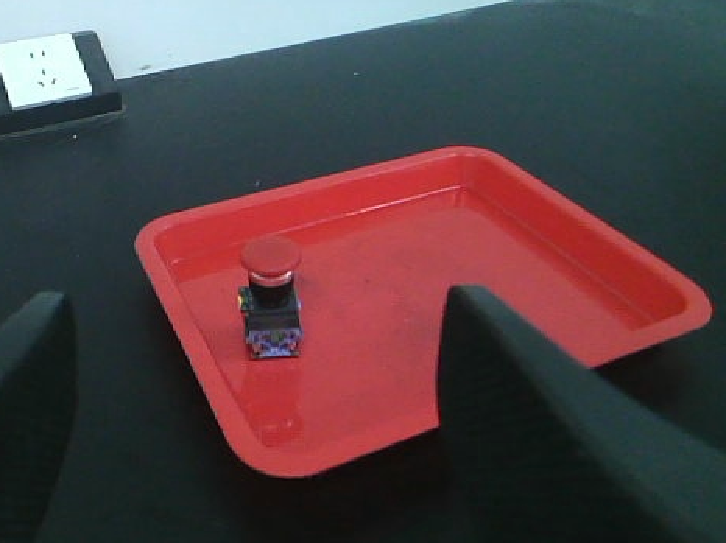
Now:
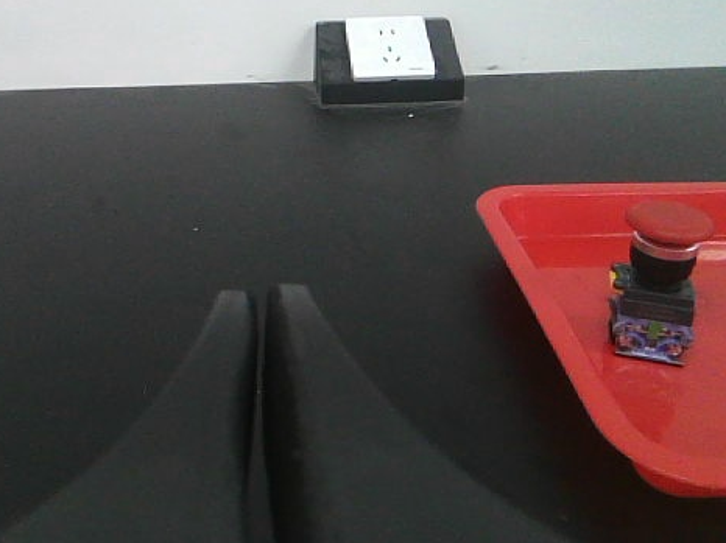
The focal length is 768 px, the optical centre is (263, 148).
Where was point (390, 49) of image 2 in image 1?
[44, 72]
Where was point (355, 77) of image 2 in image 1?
[14, 106]
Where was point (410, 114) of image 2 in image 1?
[74, 135]
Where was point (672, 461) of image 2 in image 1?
[282, 462]
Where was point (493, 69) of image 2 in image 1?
[145, 69]
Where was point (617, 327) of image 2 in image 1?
[249, 339]
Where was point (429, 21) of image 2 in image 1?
[77, 36]
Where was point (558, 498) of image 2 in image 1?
[213, 509]
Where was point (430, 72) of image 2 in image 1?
[87, 90]
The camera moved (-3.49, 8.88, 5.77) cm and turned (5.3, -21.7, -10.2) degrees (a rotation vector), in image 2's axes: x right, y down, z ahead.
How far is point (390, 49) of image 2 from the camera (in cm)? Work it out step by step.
Match in image 1: (44, 72)
Lens distortion: small
Corrected for the turn = (44, 72) rotated by (-5.3, 21.7, 10.2) degrees = (350, 134)
Shift in y = 134 - 49 = 85 px
Pixels from centre = 134 - 148 = -14 px
Depth = (focal length · move down - pixels from centre · move ahead) / shift = (768 · 8.88 - (-14) · 5.77) / 85 = (6819.84 - (-80.78)) / 85 = 6900.62 / 85 = 81.2 cm
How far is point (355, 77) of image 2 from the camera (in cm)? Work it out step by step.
Match in image 1: (14, 106)
Lens distortion: small
Corrected for the turn = (14, 106) rotated by (-5.3, 21.7, 10.2) degrees = (317, 162)
Shift in y = 162 - 77 = 85 px
Pixels from centre = 162 - 148 = 14 px
Depth = (focal length · move down - pixels from centre · move ahead) / shift = (768 · 8.88 - 14 · 5.77) / 85 = (6819.84 - 80.78) / 85 = 6739.06 / 85 = 79.3 cm
